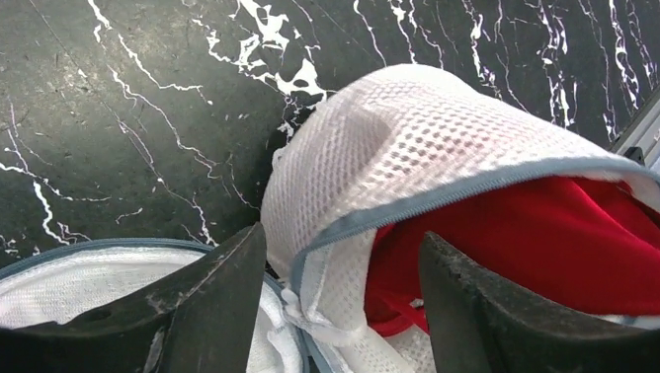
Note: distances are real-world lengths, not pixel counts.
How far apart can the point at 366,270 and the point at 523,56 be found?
11.69 inches

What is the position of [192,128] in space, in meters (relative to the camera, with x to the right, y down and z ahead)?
(-0.071, -0.030, 0.223)

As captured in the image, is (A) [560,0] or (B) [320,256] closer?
(B) [320,256]

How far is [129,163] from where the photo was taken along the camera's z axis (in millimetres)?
209

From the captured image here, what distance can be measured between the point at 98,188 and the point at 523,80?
0.34 metres

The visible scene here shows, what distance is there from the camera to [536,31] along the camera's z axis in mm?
375

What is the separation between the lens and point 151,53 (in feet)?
0.69

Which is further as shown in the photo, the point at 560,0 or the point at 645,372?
the point at 560,0

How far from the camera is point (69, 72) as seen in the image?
0.633 ft

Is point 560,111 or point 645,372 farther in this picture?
point 560,111

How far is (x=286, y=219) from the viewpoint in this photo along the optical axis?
7.39 inches

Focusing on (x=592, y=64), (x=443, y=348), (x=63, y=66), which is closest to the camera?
(x=443, y=348)

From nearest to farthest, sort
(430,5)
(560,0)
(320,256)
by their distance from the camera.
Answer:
(320,256)
(430,5)
(560,0)

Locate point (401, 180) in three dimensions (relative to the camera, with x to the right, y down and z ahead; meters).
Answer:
(0.024, -0.002, 0.139)

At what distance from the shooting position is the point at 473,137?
0.14 m

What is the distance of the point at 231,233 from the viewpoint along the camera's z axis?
0.24 m

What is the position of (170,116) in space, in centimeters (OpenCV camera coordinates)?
(-8.0, -3.5, 21.7)

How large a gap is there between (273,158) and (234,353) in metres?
0.15

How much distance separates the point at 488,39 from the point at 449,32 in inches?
1.83

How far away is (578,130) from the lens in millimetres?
425

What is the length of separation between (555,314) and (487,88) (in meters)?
0.30

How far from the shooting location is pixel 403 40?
29.3 cm

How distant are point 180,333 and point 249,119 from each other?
0.571ft
